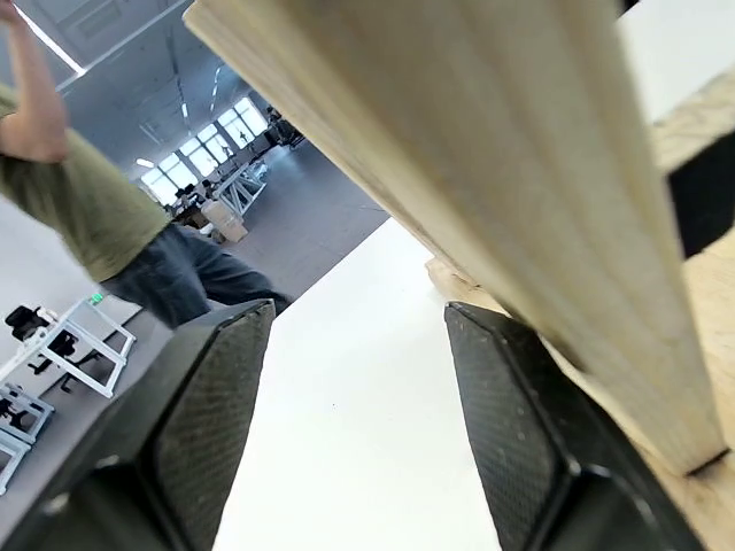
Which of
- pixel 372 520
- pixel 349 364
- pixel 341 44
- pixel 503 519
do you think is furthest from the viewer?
pixel 349 364

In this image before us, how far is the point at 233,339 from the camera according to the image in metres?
0.076

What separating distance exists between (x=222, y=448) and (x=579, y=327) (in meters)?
0.075

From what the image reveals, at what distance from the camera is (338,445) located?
23.6 centimetres

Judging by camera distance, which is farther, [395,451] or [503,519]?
[395,451]

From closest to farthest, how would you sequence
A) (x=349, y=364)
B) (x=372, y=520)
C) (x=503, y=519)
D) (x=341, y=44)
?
(x=341, y=44) → (x=503, y=519) → (x=372, y=520) → (x=349, y=364)

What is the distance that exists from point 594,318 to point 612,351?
0.037 feet

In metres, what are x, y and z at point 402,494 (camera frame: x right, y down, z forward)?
(0.019, 0.107, 0.187)

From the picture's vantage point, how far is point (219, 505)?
7.0cm

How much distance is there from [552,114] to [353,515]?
8.30 inches

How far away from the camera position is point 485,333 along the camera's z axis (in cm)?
6.9

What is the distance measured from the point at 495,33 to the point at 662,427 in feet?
0.342

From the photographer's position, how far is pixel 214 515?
0.223 ft

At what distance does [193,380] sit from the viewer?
0.199 feet

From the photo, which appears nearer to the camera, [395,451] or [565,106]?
[565,106]

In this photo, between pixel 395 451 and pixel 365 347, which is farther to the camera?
pixel 365 347

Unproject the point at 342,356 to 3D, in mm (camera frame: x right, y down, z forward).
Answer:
(-22, 54, 303)

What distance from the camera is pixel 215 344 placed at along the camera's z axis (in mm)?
68

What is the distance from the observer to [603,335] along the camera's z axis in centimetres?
6.8

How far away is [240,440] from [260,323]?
0.029 metres

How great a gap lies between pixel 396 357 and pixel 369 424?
0.054 m

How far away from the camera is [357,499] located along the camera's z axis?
199 mm

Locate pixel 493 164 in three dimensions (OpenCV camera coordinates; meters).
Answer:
(0.019, -0.019, 0.052)
